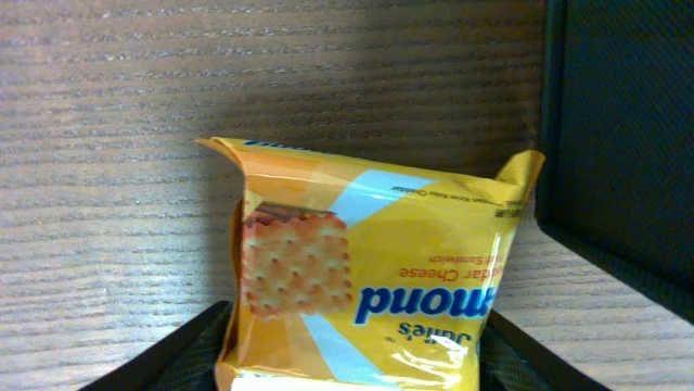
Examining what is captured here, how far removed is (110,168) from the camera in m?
0.090

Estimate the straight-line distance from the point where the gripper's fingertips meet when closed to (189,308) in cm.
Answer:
4.4

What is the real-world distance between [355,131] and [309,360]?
2.11 inches

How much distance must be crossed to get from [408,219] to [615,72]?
0.049 meters

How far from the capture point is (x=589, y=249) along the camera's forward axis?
76mm

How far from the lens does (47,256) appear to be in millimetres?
94

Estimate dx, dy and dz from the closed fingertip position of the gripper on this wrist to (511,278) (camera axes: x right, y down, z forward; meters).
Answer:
(0.046, -0.010, 0.004)

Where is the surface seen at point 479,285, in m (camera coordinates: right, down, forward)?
(0.026, 0.018, 0.071)

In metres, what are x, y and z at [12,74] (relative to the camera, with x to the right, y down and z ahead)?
(-0.082, -0.029, 0.084)

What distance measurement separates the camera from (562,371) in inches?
2.35

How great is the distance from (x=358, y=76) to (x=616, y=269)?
0.069m

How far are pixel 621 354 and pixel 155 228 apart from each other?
5.51 inches

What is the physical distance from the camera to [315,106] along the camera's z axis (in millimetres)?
88

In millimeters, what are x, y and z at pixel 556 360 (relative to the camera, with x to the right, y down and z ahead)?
(38, 30, 64)

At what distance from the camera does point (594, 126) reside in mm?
74

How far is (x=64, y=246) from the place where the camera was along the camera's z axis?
0.094 meters

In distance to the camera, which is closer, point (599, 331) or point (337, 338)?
point (337, 338)

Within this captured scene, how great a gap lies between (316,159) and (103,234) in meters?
0.067

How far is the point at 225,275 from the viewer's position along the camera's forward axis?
0.097 meters

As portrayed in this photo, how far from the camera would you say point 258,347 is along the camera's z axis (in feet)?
0.238

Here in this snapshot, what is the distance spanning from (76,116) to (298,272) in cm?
6.9

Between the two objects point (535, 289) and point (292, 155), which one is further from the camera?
point (535, 289)

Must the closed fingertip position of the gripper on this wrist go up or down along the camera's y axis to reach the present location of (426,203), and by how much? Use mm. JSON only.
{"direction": "up", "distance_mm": 32}

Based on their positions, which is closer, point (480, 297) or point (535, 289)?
point (480, 297)

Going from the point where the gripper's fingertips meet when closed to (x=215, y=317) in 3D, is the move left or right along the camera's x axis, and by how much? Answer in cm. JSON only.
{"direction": "left", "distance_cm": 3.0}
